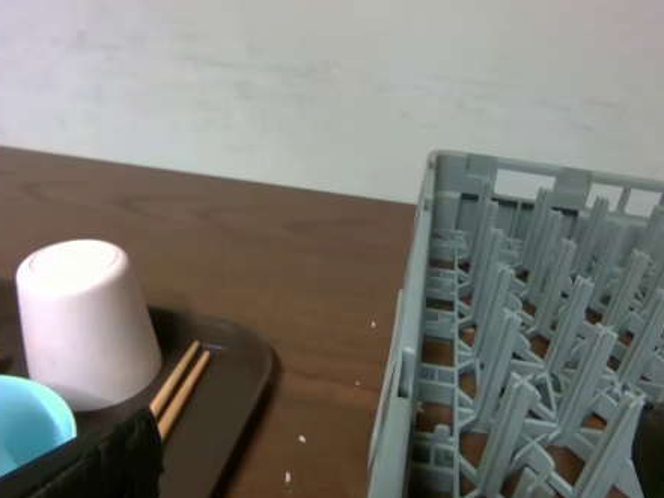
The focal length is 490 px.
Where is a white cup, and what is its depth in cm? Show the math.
Position in the image: (94, 358)
Edges: (60, 242), (107, 406)
Size in pixels = √((107 − 60)² + (406 − 242)²) = 171 px
Real size ≈ 10.1 cm
Distance from the camera = focal length × real size ÷ size in pixels = 490 × 10.1 ÷ 171 = 28.9 cm
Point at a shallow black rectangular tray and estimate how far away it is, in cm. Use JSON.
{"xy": [225, 399], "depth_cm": 31.1}
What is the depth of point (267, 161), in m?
0.608
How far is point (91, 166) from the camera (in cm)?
61.3
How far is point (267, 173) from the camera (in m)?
0.616
